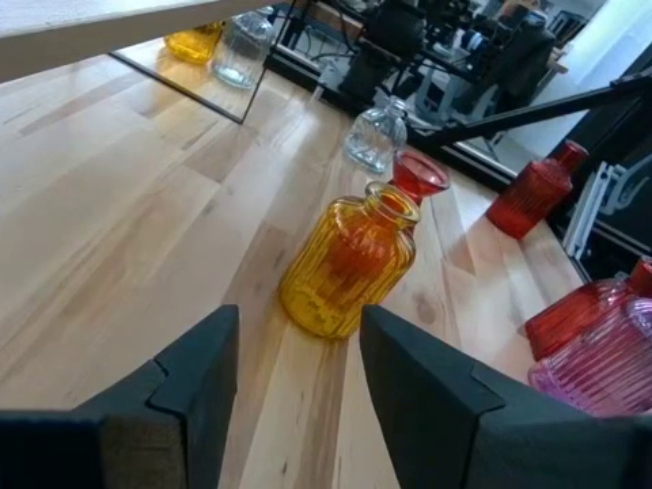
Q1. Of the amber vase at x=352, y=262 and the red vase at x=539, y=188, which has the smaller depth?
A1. The amber vase is the nearer one.

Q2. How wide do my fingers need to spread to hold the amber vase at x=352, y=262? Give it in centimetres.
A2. That'd be about 5.8 centimetres.

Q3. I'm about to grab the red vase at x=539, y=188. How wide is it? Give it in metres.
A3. Approximately 0.056 metres.

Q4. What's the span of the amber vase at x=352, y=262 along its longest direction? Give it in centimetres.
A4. Best guess, 10.1 centimetres.

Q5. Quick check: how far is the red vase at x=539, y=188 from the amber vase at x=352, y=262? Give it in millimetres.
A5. Straight line: 416 millimetres.

